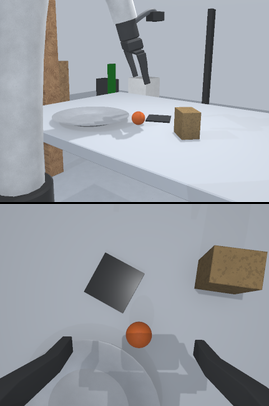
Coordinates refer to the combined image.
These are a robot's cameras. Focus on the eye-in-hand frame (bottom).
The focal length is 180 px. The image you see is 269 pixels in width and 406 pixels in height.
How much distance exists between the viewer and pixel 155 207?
0.957 feet

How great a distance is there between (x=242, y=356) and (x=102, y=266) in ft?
0.87

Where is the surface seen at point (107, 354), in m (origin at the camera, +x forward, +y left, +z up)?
(0.278, 0.043, -0.077)

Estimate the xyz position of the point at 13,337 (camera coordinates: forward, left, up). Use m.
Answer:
(0.303, 0.207, -0.056)

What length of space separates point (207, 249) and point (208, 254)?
58 mm

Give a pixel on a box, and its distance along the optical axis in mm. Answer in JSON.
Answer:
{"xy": [231, 270], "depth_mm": 215}

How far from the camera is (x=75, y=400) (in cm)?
28.9

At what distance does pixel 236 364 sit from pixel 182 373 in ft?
0.28

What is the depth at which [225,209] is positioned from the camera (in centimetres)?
28.4

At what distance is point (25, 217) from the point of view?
1.005 feet

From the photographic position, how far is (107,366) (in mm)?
283

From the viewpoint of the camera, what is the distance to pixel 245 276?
21.3 centimetres

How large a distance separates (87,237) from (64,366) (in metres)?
0.22

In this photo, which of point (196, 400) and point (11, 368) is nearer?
point (196, 400)

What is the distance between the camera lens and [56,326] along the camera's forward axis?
298 millimetres

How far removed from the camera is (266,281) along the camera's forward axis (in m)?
0.28

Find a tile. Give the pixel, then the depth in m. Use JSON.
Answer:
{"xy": [113, 282], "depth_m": 0.289}

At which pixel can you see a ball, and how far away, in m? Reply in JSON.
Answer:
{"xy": [138, 334], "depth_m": 0.249}
